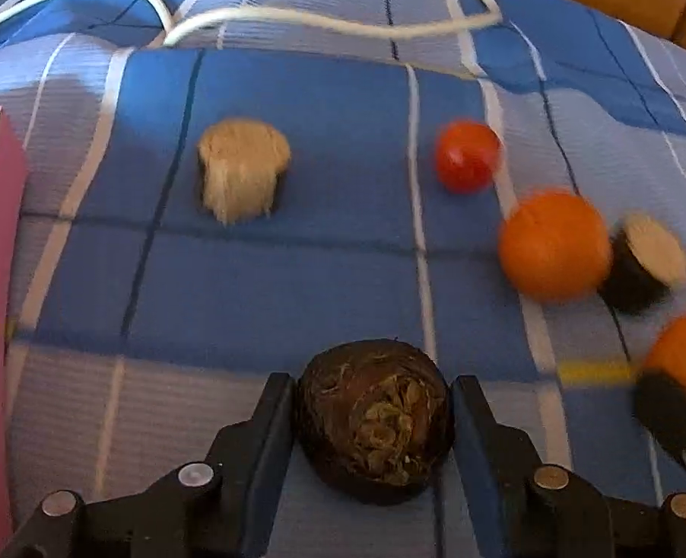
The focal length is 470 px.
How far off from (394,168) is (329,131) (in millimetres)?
30

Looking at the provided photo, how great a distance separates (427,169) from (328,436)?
11.7 cm

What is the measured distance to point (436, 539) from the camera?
4.32 inches

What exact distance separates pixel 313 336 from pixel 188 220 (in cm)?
6.1

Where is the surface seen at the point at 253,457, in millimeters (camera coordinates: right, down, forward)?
(-18, 35, 85)

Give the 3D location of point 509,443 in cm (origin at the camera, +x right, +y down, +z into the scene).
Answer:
(3.3, 3.4, 8.7)

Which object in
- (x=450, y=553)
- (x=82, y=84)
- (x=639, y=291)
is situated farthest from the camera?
(x=82, y=84)

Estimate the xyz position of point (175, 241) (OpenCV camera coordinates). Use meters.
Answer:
(-0.057, -0.012, 0.152)

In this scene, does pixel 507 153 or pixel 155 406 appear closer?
pixel 155 406

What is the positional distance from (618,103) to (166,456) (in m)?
0.288

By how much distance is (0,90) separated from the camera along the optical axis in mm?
166

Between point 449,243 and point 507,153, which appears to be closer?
point 449,243

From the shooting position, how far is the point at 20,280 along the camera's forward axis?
135 mm

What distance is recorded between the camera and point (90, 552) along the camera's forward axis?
6.5 centimetres

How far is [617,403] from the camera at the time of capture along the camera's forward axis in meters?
0.136

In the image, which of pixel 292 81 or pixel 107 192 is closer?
pixel 107 192

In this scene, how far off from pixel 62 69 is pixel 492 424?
218mm

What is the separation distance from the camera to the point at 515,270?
146mm

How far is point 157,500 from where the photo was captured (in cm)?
7.0

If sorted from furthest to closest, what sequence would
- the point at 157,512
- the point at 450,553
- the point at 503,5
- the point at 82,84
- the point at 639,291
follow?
the point at 503,5
the point at 82,84
the point at 639,291
the point at 450,553
the point at 157,512

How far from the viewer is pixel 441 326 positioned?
14.7cm

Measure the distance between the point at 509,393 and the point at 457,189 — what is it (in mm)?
81

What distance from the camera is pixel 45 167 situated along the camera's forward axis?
0.530ft
